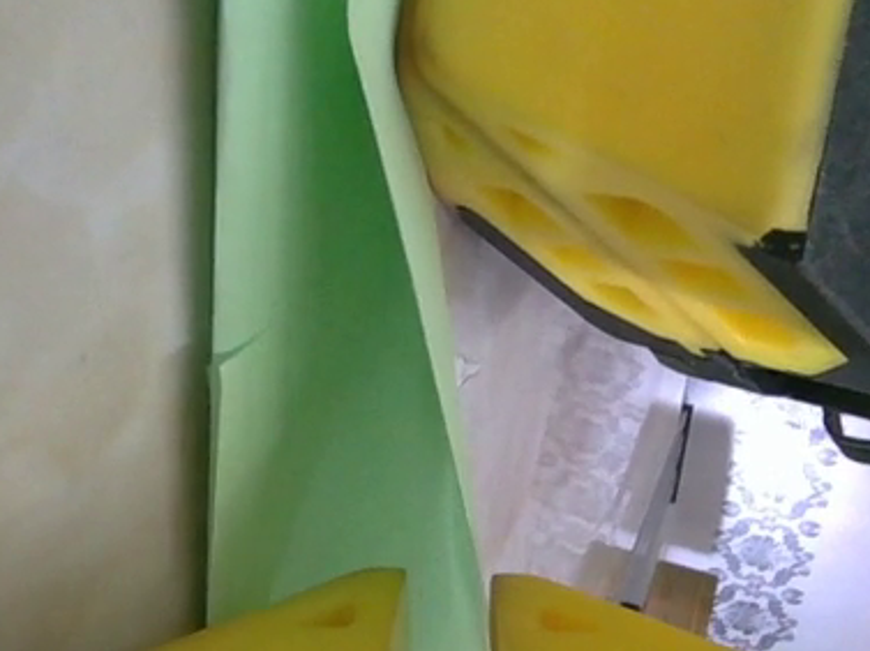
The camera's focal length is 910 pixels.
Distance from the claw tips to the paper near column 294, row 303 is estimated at 4 cm.
